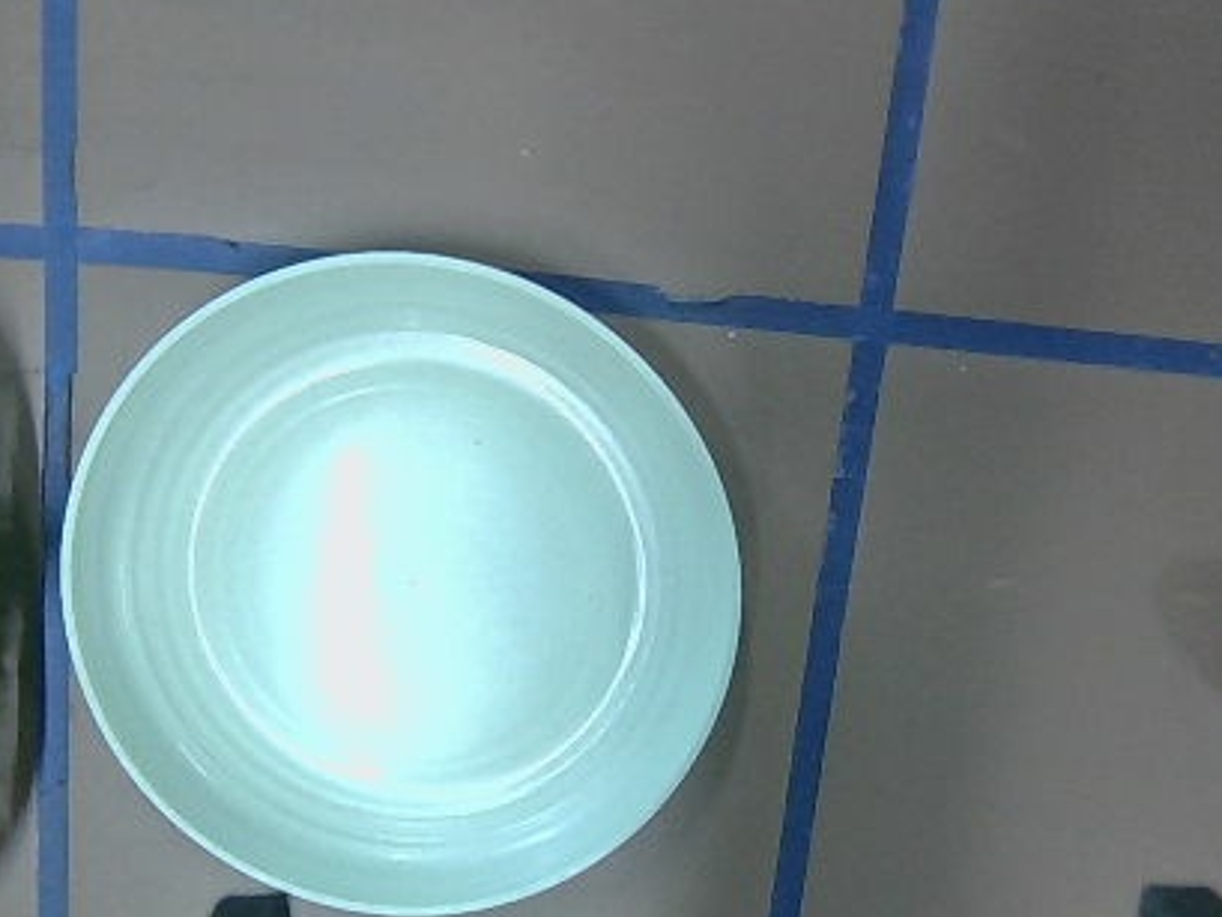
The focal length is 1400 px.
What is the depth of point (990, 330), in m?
0.41
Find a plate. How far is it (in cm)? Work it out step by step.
Location: (398, 572)
Endpoints: (61, 582), (739, 582)
Span in pixels = 739 - 61 = 678 px
Actual span ~ 19.6 cm
Distance from the camera = focal length * actual span / span in pixels = 1400 * 19.6 / 678 = 40.5 cm
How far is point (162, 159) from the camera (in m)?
0.40
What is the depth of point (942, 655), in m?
0.43
